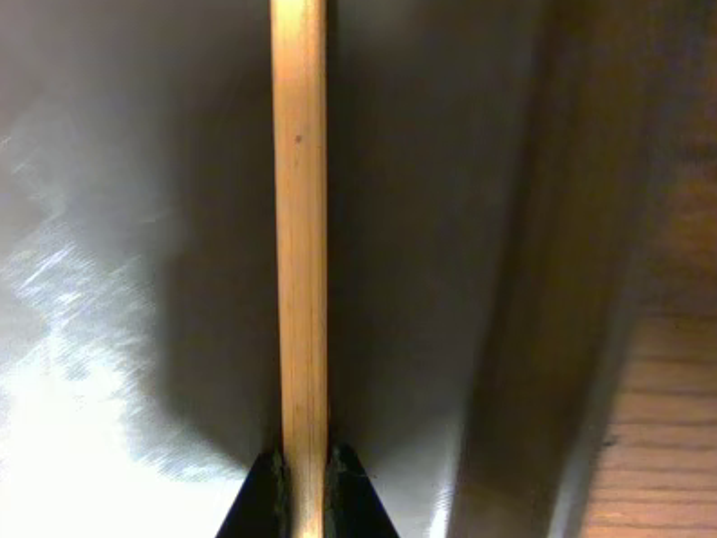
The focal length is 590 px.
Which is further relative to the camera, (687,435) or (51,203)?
(687,435)

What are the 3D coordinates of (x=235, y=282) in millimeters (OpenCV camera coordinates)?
(-19, 2, 87)

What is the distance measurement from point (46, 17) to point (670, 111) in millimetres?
85

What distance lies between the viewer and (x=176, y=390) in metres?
0.090

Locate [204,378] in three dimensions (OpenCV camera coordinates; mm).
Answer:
(-24, 17, 90)

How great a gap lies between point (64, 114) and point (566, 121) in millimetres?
70

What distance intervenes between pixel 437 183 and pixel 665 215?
0.035 metres

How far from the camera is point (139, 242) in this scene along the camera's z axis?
8.4cm

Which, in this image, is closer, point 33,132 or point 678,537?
point 33,132

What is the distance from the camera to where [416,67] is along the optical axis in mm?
82

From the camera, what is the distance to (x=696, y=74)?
87mm

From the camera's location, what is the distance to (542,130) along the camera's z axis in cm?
8.5

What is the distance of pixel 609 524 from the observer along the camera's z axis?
10.9 centimetres

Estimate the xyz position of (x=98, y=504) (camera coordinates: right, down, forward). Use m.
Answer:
(-0.044, 0.040, 0.094)

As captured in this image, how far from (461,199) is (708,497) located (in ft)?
0.239

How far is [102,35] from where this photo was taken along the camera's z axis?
7.6 centimetres

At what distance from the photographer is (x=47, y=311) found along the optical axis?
0.279 feet

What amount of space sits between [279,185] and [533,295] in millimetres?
41

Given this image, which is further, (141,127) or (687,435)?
(687,435)

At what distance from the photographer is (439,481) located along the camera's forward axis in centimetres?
9.8

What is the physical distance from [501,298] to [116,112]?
0.203 ft
